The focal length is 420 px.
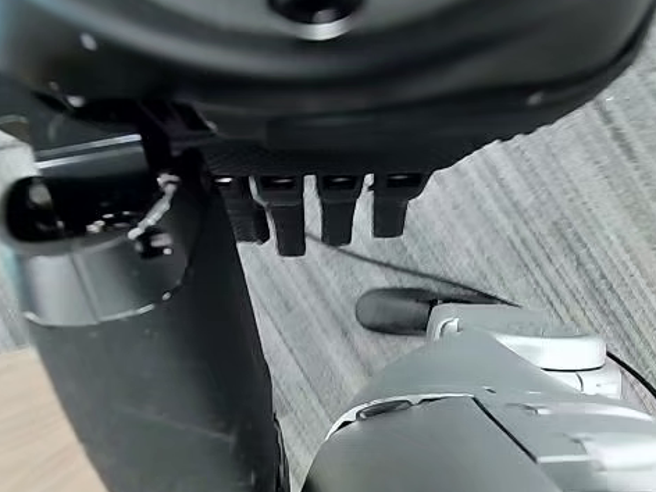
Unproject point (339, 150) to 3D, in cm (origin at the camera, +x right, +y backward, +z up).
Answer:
(0.2, -6.6, 1.4)

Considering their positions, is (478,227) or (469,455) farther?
(478,227)

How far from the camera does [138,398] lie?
0.189 ft

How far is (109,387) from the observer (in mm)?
56

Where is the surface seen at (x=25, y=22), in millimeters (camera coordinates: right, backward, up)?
(-31, -43, 23)

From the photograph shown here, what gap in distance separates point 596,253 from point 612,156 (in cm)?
11.4

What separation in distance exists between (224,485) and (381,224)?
0.314ft

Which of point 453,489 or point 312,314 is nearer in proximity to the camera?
point 453,489

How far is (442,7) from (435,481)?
8.0 centimetres

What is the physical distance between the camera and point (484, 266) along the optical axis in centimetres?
54.6

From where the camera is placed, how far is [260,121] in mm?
54

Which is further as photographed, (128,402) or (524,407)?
(524,407)

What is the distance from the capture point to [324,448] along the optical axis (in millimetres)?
106

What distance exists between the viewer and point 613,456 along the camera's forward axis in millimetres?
85

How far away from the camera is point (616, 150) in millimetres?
528

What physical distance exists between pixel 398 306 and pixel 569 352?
0.250m

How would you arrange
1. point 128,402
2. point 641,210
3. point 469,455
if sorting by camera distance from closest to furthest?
point 128,402 → point 469,455 → point 641,210

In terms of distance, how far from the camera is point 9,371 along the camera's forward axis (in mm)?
508

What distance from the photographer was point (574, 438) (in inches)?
3.52

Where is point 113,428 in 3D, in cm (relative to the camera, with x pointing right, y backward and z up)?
(-3.3, -6.0, -2.8)

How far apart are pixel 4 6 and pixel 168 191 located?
2.4 cm

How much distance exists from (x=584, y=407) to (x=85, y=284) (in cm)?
11.2

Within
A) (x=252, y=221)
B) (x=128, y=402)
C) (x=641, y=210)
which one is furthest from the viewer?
(x=641, y=210)
